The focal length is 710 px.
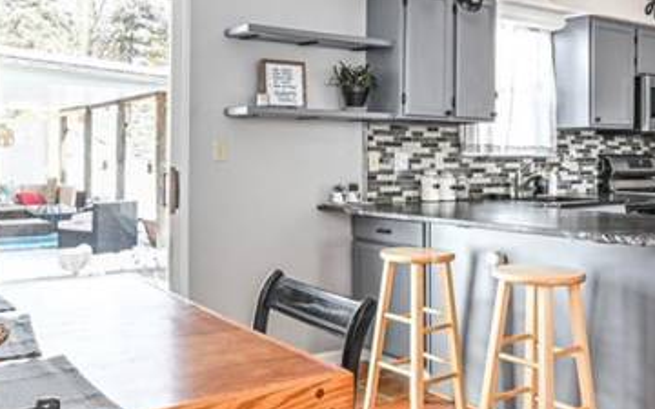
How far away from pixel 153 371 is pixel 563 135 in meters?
4.62

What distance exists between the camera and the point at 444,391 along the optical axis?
357 cm

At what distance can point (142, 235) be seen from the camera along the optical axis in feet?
11.8

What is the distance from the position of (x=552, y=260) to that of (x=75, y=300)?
6.39 ft

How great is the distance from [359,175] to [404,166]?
1.22ft

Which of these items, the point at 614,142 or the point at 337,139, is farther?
the point at 614,142

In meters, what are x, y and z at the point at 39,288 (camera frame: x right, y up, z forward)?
(-0.83, -0.24, 2.01)

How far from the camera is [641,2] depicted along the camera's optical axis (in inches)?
212

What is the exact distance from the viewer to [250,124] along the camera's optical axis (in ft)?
12.4

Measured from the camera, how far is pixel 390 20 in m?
4.09

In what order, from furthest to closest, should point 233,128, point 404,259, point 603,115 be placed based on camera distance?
point 603,115, point 233,128, point 404,259

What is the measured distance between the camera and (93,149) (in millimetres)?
3431

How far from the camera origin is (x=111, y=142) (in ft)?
11.4

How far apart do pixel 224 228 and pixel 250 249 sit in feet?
0.64

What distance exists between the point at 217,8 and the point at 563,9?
2566 mm

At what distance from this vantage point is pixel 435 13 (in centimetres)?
414

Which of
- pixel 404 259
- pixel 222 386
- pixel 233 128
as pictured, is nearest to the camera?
pixel 222 386

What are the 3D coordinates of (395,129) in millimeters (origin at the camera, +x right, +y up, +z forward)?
(418, 463, 4407)

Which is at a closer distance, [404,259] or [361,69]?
[404,259]

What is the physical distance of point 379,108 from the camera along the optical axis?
417 cm

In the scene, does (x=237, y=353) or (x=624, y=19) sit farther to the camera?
(x=624, y=19)

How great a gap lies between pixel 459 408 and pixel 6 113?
2.42 meters

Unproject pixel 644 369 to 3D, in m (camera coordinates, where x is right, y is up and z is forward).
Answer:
(1.17, -0.61, 2.64)
